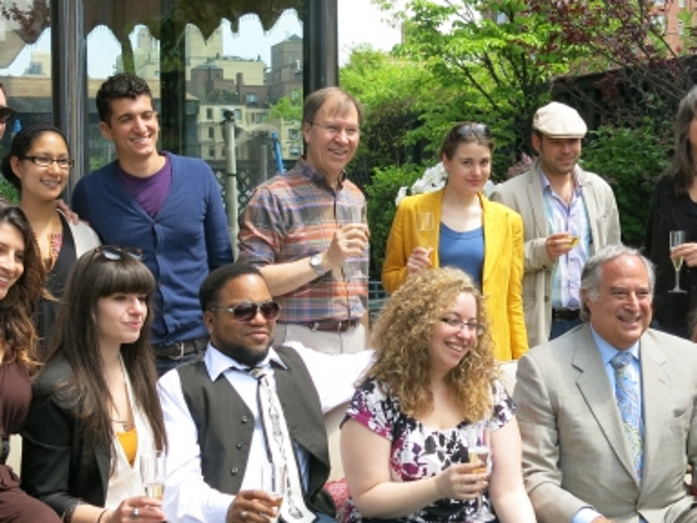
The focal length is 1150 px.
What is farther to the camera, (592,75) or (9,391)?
(592,75)

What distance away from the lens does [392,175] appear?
1587 cm

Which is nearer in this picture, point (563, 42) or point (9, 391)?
point (9, 391)

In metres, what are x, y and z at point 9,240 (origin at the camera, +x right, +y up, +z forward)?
(-1.03, 0.06, 3.54)

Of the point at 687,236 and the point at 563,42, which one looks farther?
the point at 563,42

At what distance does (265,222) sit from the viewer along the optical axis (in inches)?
186

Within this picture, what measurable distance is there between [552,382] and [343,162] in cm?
130

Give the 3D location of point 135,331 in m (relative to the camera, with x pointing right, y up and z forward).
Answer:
(-0.69, -0.23, 3.75)

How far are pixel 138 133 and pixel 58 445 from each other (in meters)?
1.40

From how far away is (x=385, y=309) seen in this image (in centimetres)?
405

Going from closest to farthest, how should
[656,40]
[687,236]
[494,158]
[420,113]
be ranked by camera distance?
[687,236], [656,40], [494,158], [420,113]

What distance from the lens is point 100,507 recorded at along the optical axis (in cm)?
358

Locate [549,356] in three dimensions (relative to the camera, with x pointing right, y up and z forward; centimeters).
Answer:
(73, -35, 416)

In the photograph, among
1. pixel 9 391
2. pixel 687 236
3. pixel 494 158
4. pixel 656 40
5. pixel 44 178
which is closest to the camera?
pixel 9 391

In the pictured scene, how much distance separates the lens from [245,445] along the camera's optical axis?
12.7 ft

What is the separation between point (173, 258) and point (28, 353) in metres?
1.01

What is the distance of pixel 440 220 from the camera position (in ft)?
17.0

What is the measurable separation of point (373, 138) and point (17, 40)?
42.5 feet

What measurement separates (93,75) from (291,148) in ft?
4.45

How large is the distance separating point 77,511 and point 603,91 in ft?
25.8

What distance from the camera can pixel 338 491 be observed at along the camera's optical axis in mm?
4247

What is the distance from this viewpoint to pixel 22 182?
14.3 ft

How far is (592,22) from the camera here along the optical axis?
1021cm
